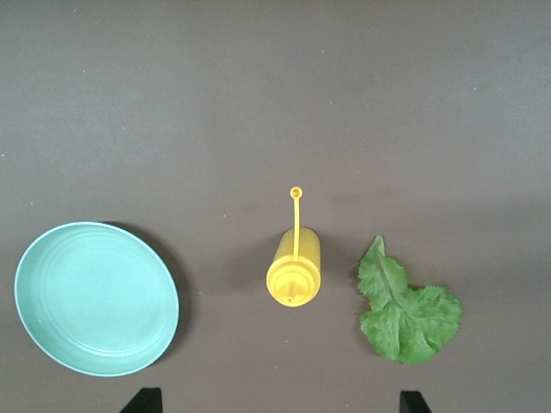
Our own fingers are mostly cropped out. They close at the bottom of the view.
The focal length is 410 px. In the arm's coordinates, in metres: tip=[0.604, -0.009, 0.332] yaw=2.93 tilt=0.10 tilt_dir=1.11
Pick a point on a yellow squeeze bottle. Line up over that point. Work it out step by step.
Yellow squeeze bottle: at (293, 276)
Where the gripper would land: (300, 279)
Gap right in the picture ≈ -0.007 m
Gap up in the picture ≈ 0.003 m
Picture right, in the arm's axes = (cos(yaw), sin(yaw)) = (cos(2.93), sin(2.93)) = (-0.978, 0.210)
Picture up, in the arm's axes = (-sin(yaw), cos(yaw)) = (-0.210, -0.978)
Move = gap right × picture right + gap up × picture up = -0.007 × (-0.978, 0.210) + 0.003 × (-0.210, -0.978) = (0.006, -0.004) m
Goal = tip + move = (0.604, -0.009) + (0.006, -0.004) = (0.610, -0.013) m
Distance to move = √(0.006² + (-0.004)²) = 0.007 m
Lined up before moving (within 0.02 m)? 0.007 < 0.02, so yes
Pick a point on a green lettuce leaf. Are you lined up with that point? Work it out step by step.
Green lettuce leaf: at (409, 323)
Where the gripper would land: (300, 279)
Gap right in the picture ≈ 0.127 m
Gap up in the picture ≈ -0.097 m
Picture right, in the arm's axes = (cos(yaw), sin(yaw)) = (cos(2.93), sin(2.93)) = (-0.978, 0.210)
Picture up, in the arm's axes = (-sin(yaw), cos(yaw)) = (-0.210, -0.978)
Move = gap right × picture right + gap up × picture up = 0.127 × (-0.978, 0.210) + (-0.097) × (-0.210, -0.978) = (-0.104, 0.122) m
Goal = tip + move = (0.604, -0.009) + (-0.104, 0.122) = (0.500, 0.113) m
Distance to move = √((-0.104)² + 0.122²) = 0.160 m
Lined up (within 0.02 m)? 0.160 ≥ 0.02, so no
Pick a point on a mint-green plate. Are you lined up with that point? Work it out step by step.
Mint-green plate: at (97, 297)
Where the gripper would land: (300, 279)
Gap right in the picture ≈ -0.260 m
Gap up in the picture ≈ -0.064 m
Picture right, in the arm's axes = (cos(yaw), sin(yaw)) = (cos(2.93), sin(2.93)) = (-0.978, 0.210)
Picture up, in the arm's axes = (-sin(yaw), cos(yaw)) = (-0.210, -0.978)
Move = gap right × picture right + gap up × picture up = -0.260 × (-0.978, 0.210) + (-0.064) × (-0.210, -0.978) = (0.268, 0.008) m
Goal = tip + move = (0.604, -0.009) + (0.268, 0.008) = (0.872, -0.001) m
Distance to move = √(0.268² + 0.008²) = 0.268 m
Lined up (within 0.02 m)? 0.268 ≥ 0.02, so no
